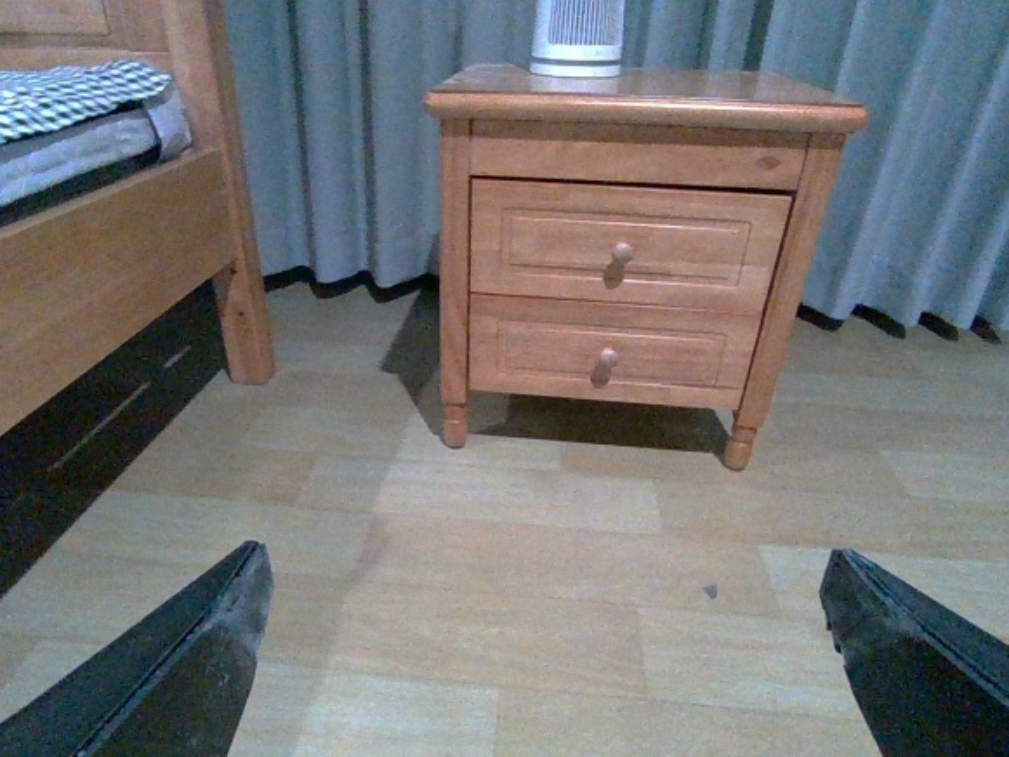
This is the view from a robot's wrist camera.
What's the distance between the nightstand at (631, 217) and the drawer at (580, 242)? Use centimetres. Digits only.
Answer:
6.4
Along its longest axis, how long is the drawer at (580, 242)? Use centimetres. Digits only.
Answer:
35.9
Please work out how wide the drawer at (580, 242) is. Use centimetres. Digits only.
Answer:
13.5
